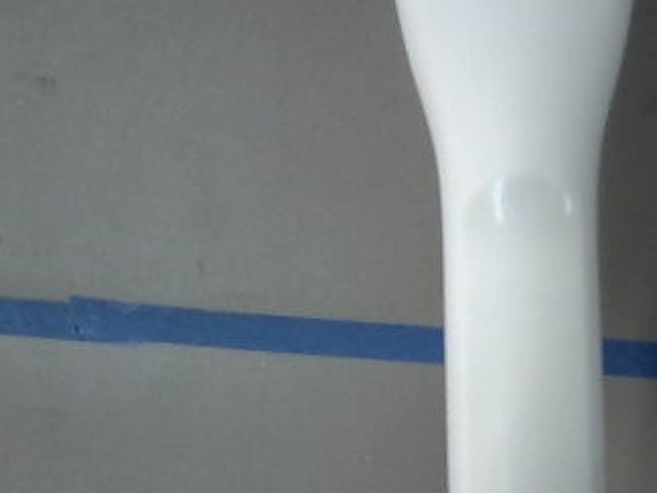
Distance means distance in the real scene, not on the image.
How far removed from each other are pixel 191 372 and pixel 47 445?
43mm

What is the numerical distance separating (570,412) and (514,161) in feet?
0.123

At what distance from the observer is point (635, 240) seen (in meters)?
0.220

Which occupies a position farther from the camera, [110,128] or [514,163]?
[110,128]

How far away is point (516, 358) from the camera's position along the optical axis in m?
0.132

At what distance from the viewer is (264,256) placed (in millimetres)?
232

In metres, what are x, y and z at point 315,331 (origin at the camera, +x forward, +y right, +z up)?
(0.235, -0.003, -0.021)

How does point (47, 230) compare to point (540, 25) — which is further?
point (47, 230)

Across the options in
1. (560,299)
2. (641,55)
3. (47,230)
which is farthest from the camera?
(47,230)

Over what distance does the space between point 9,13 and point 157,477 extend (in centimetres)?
11.8

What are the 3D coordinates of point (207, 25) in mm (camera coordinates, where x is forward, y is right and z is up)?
(221, -27, 50)

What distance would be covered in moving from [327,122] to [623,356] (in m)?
0.093

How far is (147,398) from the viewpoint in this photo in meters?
0.245

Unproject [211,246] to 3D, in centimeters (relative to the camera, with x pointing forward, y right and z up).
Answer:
(23.3, -2.8, 0.0)

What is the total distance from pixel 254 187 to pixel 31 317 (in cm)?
6.5

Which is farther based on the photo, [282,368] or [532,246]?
[282,368]

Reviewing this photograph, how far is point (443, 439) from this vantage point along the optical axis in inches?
9.36

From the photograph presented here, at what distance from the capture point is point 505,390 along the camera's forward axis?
0.132 meters

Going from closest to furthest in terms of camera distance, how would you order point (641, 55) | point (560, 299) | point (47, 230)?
point (560, 299) < point (641, 55) < point (47, 230)

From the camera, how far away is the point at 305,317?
23.5cm

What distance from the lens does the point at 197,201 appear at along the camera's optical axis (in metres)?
0.231

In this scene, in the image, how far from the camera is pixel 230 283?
0.235m
